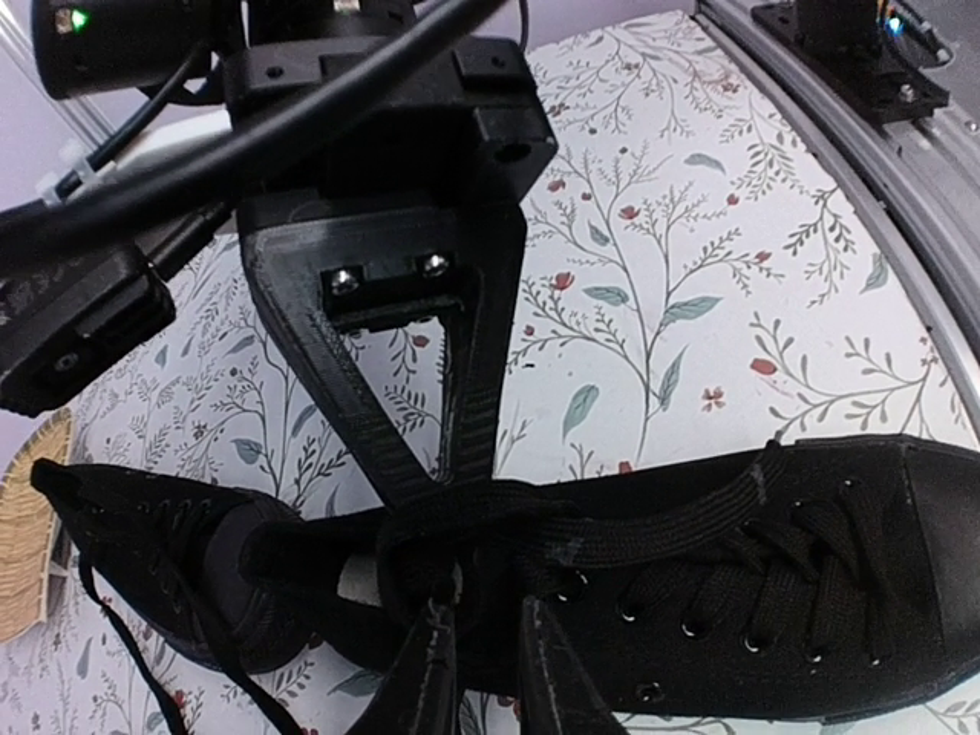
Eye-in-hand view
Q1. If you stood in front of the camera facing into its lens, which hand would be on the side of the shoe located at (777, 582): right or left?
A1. Left.

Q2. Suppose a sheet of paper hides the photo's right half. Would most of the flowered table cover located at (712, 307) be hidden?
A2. Yes.

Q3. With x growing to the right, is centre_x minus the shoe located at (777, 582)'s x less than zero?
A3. Yes.

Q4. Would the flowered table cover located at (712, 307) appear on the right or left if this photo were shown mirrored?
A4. Left.

